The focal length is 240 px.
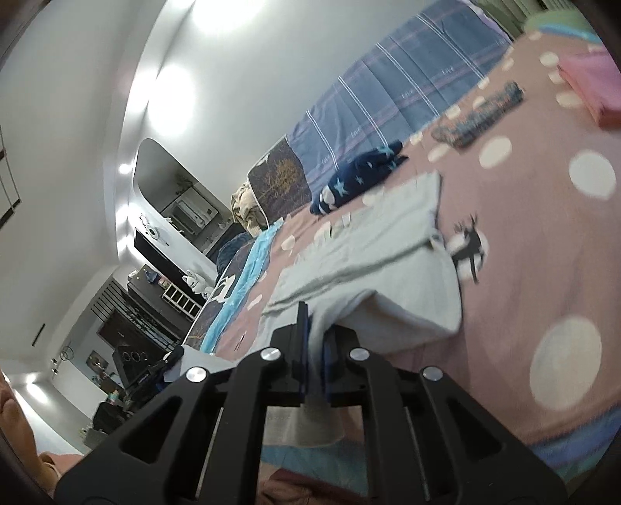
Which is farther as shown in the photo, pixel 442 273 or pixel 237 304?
pixel 237 304

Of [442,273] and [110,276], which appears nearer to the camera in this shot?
[442,273]

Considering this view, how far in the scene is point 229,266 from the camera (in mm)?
1298

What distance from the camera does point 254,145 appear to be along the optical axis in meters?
1.680

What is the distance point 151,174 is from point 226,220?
63.51 inches

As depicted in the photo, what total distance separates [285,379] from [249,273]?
1.023 m

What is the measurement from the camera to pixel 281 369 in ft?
0.245

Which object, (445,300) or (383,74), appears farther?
(383,74)

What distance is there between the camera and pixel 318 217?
0.991 metres

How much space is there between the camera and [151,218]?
2981 millimetres

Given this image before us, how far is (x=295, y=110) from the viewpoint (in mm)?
1392

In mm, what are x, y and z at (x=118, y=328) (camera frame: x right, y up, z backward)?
(-4513, -1913, -3969)

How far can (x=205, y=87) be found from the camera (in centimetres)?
145.7

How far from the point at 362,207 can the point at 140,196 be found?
3.496m

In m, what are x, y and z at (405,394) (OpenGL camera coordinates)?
(0.031, -0.048, -0.062)

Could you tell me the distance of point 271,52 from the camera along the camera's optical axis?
3.842ft

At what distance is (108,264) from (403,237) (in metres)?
5.592

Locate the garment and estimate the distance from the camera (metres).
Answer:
(369, 248), 0.405 metres
